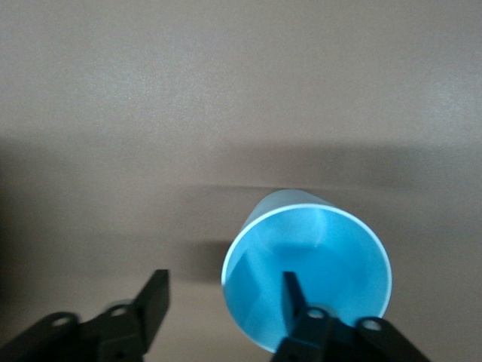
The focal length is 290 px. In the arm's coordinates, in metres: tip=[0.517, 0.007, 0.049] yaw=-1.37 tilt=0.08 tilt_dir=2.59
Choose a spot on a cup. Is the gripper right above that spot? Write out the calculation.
Cup: at (309, 274)
Where the gripper would land: (234, 255)
Offset right in the image ≈ 0.053 m
Offset up in the image ≈ -0.005 m
Image right, in the arm's axes = (cos(yaw), sin(yaw)) = (cos(-1.37), sin(-1.37)) = (0.199, -0.980)
Image up, in the arm's axes = (-sin(yaw), cos(yaw)) = (0.980, 0.199)
Move = offset right · image right + offset up · image up = 0.053 · (0.199, -0.980) + (-0.005) · (0.980, 0.199) = (0.006, -0.053) m
New position = tip + move = (0.517, 0.007) + (0.006, -0.053) = (0.523, -0.046) m
Length of the move = √(0.006² + (-0.053)²) = 0.053 m
Lined up (within 0.02 m)? 0.053 ≥ 0.02, so no
